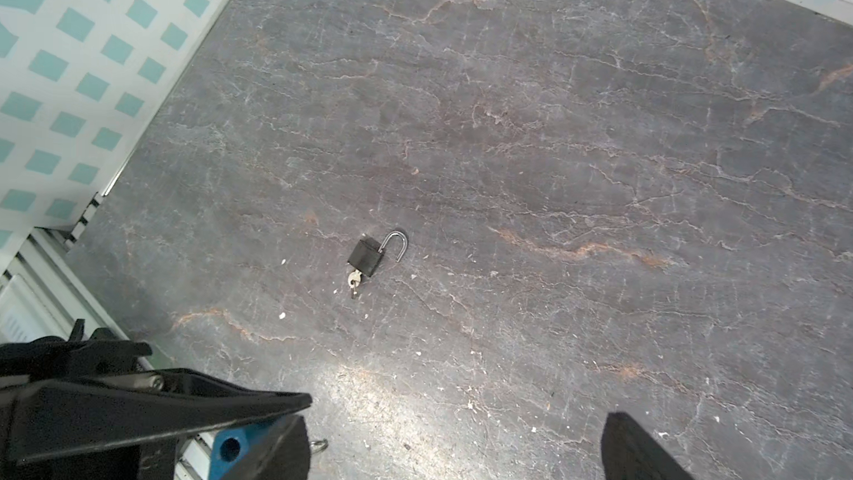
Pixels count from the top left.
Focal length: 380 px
> Test item: indicate whether the black padlock near (x=364, y=257) is located left or right of the gripper.
My answer: left.
> How far in front of the end effector tip, along its axis, is the black padlock near (x=364, y=257)?
30.3 cm along the approach axis.
